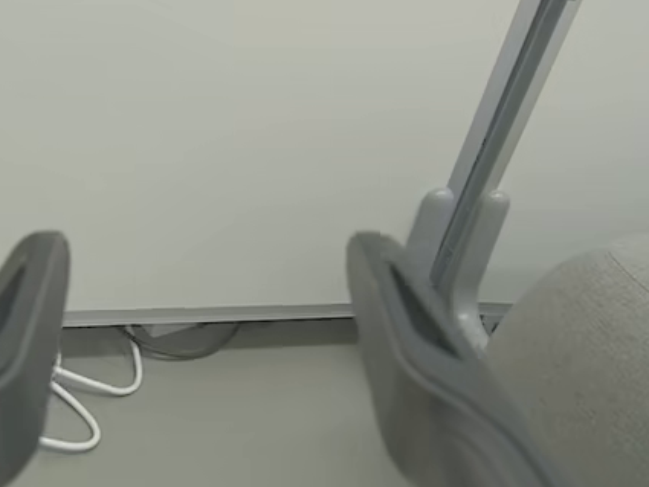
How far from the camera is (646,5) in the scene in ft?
2.700

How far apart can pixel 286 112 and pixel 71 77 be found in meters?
0.209

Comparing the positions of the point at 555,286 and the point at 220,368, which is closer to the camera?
the point at 555,286

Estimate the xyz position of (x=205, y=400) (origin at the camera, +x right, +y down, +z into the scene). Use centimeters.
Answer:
(-12.9, 17.0, 80.8)

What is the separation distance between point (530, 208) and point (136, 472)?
55.0cm

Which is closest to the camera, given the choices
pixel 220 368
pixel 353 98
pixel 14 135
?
pixel 14 135

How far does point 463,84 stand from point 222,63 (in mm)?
267

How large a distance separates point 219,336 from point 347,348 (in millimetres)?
168

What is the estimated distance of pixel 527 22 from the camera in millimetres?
776

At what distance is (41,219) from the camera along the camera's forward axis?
26.36 inches

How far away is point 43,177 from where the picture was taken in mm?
649

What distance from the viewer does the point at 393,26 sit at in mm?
713

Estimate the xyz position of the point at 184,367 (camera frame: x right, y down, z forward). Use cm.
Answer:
(-15.8, 14.0, 84.0)

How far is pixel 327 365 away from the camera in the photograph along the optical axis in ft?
3.019

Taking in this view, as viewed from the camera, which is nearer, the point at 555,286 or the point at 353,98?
the point at 555,286

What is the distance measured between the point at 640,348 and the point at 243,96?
387mm

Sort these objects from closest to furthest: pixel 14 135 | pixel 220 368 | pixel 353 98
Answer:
pixel 14 135 → pixel 353 98 → pixel 220 368

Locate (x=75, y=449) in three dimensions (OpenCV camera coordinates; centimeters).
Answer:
(-23.5, 19.6, 69.6)

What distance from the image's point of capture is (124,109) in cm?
64.4

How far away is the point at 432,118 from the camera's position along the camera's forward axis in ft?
2.606

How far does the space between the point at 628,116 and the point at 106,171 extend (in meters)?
0.608

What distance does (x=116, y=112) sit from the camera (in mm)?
643

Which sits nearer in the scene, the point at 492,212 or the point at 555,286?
the point at 555,286
